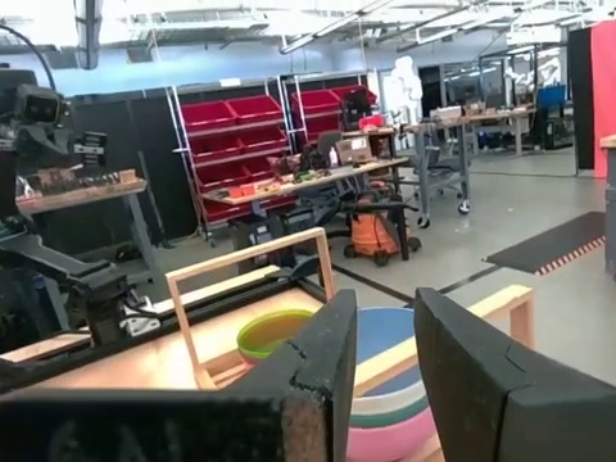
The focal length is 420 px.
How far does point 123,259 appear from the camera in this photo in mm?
3333

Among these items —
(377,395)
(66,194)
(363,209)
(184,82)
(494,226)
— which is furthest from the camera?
(184,82)

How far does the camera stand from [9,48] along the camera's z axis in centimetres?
439.2

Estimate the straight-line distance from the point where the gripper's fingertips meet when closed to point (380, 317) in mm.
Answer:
367

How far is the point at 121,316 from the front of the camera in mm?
785

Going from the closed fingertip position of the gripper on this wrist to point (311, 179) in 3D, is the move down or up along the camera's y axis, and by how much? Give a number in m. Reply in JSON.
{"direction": "up", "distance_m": 0.437}

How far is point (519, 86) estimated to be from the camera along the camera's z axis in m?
5.377

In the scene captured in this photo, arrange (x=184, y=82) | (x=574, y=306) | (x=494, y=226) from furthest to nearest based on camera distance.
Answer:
(x=184, y=82) → (x=494, y=226) → (x=574, y=306)

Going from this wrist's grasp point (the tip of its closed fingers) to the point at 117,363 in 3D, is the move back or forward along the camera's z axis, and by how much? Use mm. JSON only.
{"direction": "forward", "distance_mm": 612}

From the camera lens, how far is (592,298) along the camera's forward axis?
2113 mm

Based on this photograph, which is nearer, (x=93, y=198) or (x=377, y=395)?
(x=377, y=395)

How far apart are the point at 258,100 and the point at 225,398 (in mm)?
4787

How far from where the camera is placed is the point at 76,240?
11.551 ft

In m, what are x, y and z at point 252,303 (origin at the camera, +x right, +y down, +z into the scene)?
(-0.111, 0.148, 0.856)

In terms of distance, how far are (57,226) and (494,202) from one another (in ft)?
13.154

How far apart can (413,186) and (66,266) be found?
3.716 meters

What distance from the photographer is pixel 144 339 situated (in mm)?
774

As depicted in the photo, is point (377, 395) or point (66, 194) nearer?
point (377, 395)

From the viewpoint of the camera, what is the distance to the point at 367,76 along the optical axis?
524.1 centimetres

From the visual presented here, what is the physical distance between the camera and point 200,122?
4270 mm

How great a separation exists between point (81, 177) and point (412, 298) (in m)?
2.190

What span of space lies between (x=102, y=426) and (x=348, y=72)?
18.345 feet

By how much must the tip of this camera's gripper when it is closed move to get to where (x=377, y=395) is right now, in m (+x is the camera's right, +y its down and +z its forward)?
(0.040, 0.122, 0.241)

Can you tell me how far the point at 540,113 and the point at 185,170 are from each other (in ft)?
15.554

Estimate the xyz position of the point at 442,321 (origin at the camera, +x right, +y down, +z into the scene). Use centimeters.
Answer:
(2.7, 1.8, 8.2)

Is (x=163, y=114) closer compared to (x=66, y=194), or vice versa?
(x=66, y=194)

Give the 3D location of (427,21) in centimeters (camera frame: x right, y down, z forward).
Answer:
(151.6, -264.4, 509.6)
